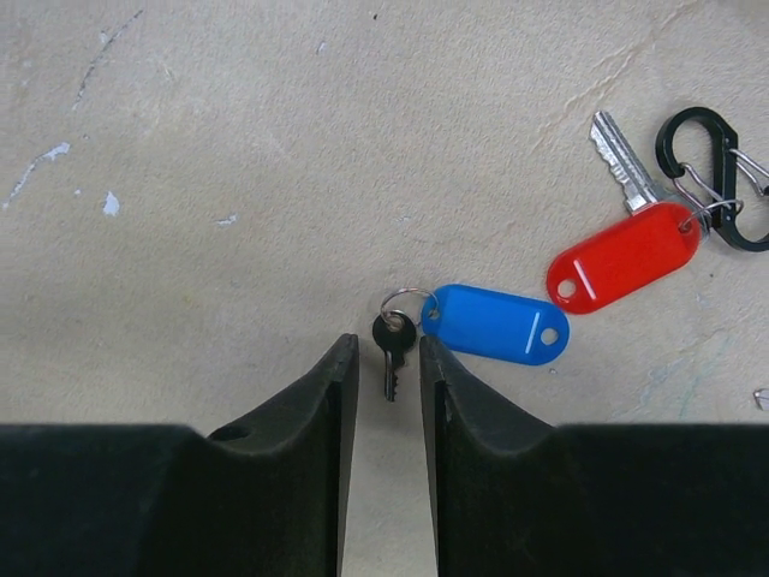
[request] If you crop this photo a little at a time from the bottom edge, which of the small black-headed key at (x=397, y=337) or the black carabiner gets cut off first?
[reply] The small black-headed key.
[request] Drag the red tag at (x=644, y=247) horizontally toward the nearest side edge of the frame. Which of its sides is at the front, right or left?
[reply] Right.
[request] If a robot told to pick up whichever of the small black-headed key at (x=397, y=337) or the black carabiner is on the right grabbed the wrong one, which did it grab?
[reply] The small black-headed key.
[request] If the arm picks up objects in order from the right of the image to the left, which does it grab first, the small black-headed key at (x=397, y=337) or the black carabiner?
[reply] The black carabiner.
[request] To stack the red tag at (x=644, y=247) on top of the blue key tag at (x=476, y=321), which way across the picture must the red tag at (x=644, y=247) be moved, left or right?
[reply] Left.
